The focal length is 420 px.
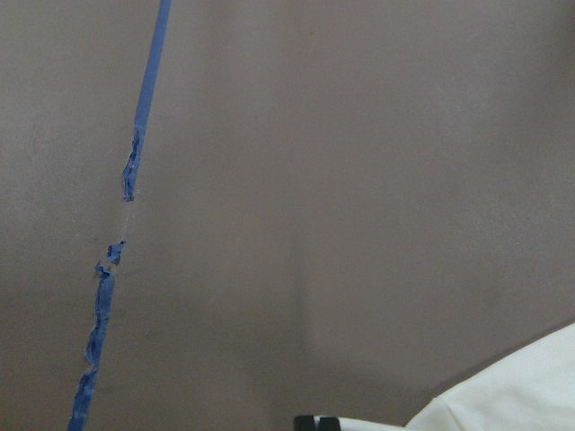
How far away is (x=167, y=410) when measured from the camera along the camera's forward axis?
0.735ft

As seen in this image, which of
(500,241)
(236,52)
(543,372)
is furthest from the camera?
(236,52)

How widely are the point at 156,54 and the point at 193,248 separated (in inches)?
6.52

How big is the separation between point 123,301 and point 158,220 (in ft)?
0.177

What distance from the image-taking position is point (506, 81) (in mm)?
289

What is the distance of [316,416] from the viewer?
8.52 inches

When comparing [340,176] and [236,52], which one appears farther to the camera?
[236,52]

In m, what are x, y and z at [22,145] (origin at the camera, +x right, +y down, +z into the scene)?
(-0.191, -0.052, 0.301)

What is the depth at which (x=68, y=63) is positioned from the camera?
12.91 inches

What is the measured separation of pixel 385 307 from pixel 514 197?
0.348 ft

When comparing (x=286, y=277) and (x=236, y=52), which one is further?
(x=236, y=52)

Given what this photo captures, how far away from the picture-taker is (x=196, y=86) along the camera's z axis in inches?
12.15

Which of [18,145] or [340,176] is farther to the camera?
[18,145]

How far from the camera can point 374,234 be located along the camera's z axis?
25.4cm

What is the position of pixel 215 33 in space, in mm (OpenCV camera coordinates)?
(-57, -145, 328)

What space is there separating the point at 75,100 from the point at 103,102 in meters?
0.023

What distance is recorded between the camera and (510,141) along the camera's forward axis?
0.888ft

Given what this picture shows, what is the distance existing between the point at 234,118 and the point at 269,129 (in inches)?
1.08

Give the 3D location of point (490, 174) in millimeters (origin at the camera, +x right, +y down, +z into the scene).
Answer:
(127, -27, 263)

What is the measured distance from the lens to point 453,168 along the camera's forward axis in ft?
0.875

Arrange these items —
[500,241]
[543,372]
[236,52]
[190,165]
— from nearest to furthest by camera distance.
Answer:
[543,372], [500,241], [190,165], [236,52]

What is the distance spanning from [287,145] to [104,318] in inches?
6.19

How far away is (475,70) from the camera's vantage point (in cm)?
29.5
